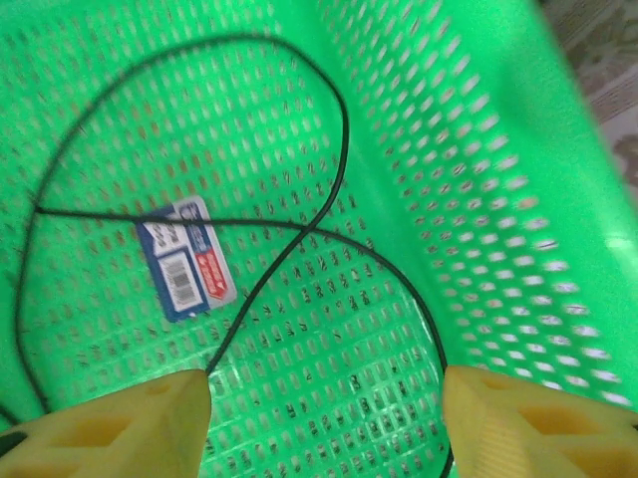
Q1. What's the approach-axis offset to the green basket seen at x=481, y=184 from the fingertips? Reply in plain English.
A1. 6.5cm ahead.

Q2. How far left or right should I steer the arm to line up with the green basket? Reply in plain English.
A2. Maybe 5.7cm right.

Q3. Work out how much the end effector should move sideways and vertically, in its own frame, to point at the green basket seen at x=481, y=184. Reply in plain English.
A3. Go 5.7cm right and 3.0cm up.

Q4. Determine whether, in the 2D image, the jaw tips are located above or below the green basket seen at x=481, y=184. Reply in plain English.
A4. In the 2D image, the jaw tips are below the green basket seen at x=481, y=184.

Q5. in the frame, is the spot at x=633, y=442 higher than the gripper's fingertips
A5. No.

